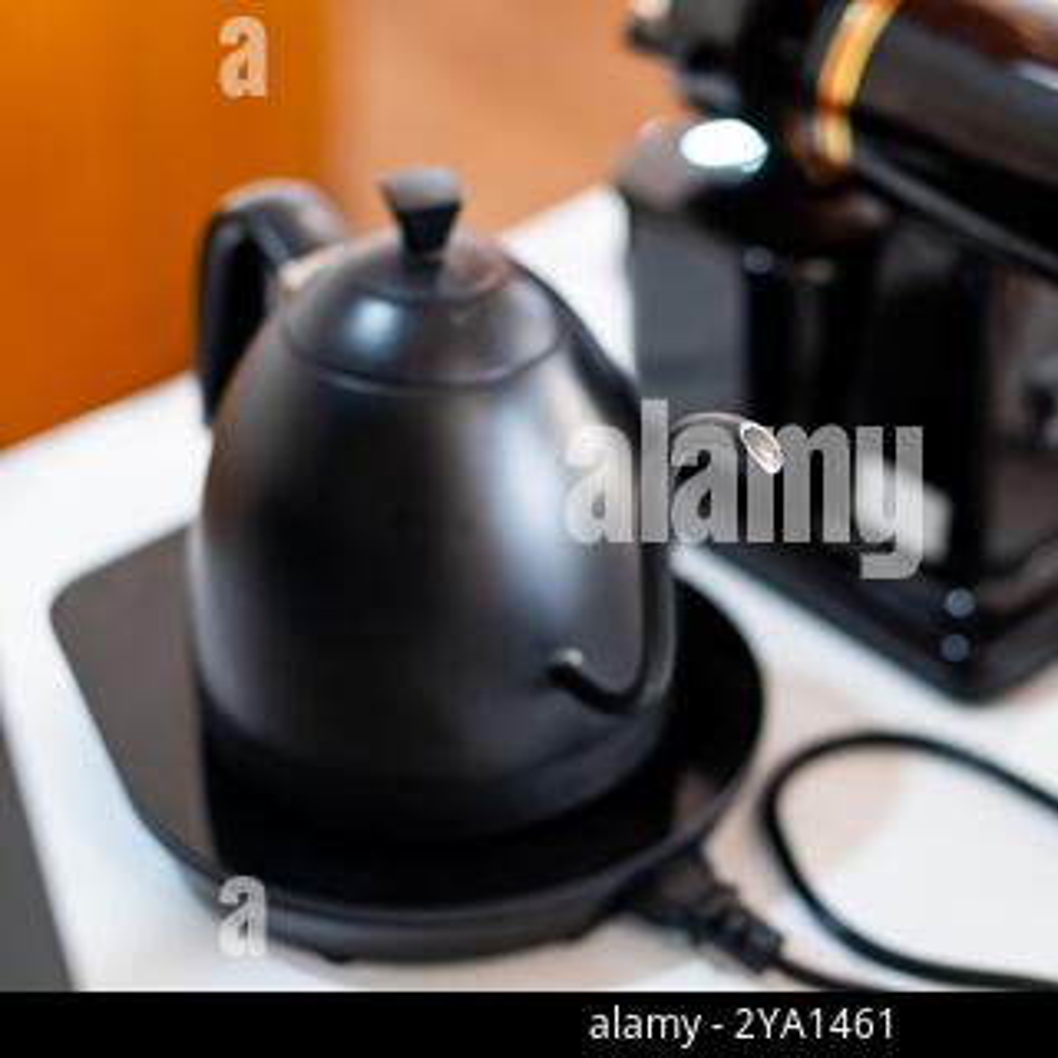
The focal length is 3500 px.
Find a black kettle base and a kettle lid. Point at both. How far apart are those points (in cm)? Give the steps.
Black kettle base: pixel (385, 871), depth ≈ 110.4 cm
Kettle lid: pixel (424, 299), depth ≈ 108.0 cm
Gap across the image ≈ 17.9 cm
Depth gap = 110.4 - 108.0 = 2.4 cm
Distance = sqrt(gap across the image^2 + depth gap^2) = sqrt(17.9^2 + 2.4^2) = 18.1 cm
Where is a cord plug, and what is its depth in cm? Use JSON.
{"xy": [709, 914], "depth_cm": 111.9}
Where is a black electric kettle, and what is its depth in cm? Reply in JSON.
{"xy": [414, 527], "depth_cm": 107.4}
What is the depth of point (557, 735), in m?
1.106
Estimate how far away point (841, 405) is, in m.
1.274
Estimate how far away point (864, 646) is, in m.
1.264
